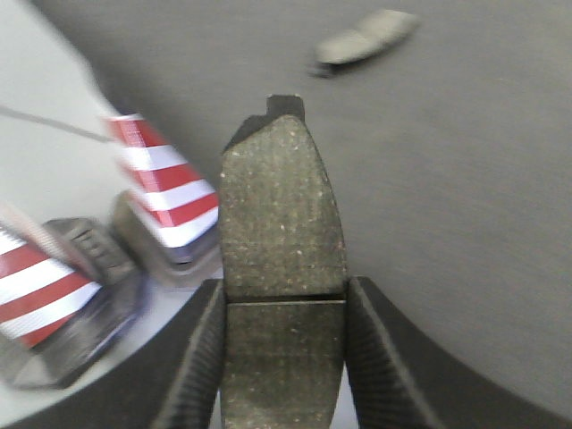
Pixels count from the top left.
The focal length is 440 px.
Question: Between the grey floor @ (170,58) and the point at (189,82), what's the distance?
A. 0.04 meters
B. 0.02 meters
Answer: A. 0.04 meters

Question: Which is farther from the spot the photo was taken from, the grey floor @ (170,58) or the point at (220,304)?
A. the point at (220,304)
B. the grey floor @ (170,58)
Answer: B. the grey floor @ (170,58)

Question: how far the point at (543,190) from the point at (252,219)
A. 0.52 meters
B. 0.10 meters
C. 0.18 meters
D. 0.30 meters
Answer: D. 0.30 meters

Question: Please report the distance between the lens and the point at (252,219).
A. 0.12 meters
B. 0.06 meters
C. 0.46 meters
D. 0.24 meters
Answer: A. 0.12 meters

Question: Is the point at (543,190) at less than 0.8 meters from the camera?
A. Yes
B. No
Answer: A. Yes

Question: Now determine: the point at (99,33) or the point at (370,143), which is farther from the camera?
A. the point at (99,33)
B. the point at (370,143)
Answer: A. the point at (99,33)

